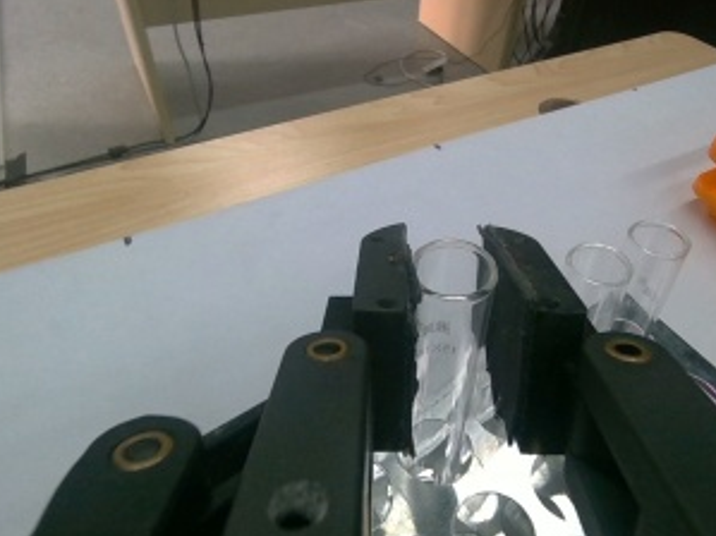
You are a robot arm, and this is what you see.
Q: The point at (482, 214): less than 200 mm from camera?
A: no
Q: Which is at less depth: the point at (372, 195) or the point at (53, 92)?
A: point at (372, 195)
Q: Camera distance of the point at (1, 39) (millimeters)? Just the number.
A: 2040
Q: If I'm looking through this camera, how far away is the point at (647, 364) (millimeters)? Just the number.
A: 69
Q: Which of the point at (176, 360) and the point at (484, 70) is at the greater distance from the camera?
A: point at (484, 70)
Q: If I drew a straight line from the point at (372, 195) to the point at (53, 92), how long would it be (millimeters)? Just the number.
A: 1843
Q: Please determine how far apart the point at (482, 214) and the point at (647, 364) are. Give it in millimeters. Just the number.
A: 243
